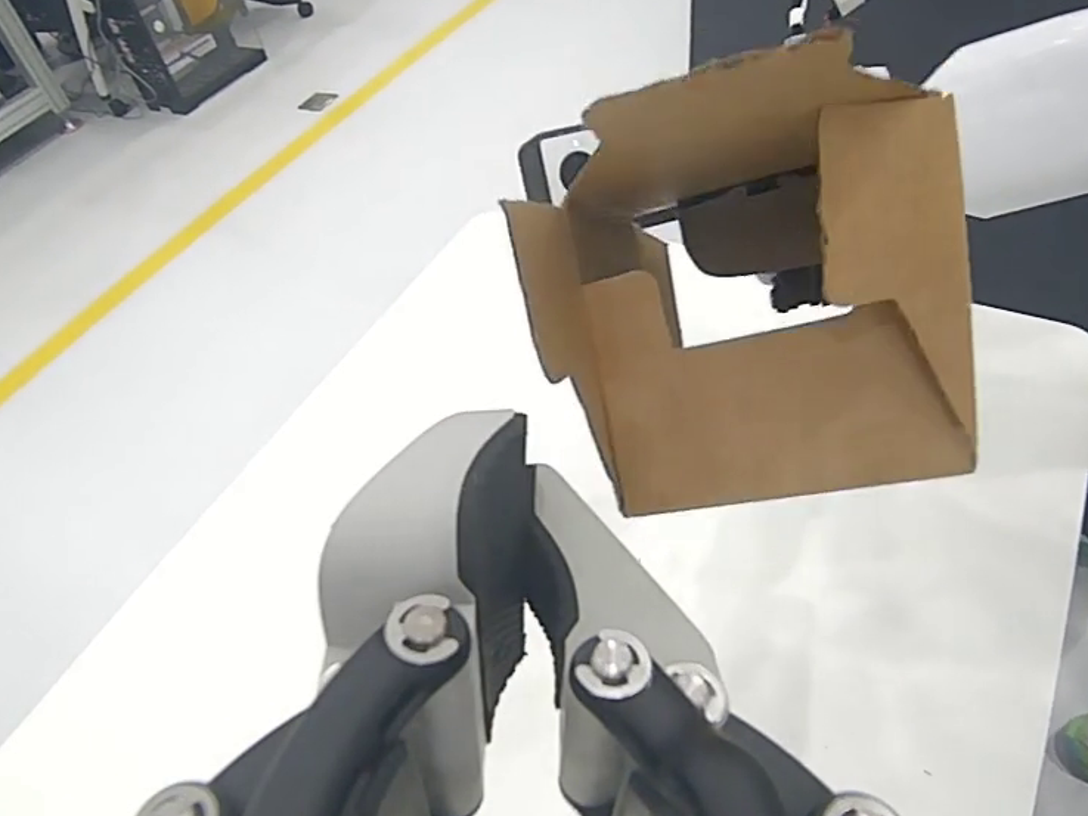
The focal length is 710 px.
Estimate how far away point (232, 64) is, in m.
2.75
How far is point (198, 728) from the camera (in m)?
0.47
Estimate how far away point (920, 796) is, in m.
0.38
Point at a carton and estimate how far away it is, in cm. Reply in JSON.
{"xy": [777, 428], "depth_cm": 16.1}
